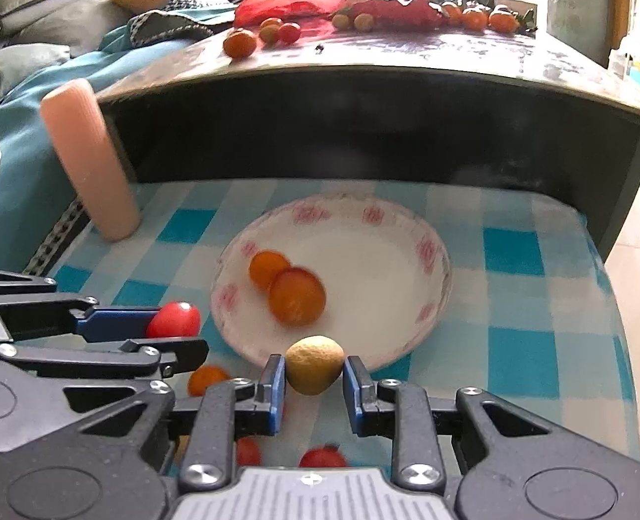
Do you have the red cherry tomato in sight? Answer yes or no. Yes
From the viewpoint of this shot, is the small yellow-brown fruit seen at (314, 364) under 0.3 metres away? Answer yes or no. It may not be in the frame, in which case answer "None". Yes
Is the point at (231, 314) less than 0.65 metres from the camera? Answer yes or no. Yes
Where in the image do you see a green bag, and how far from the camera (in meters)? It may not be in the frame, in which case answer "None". None
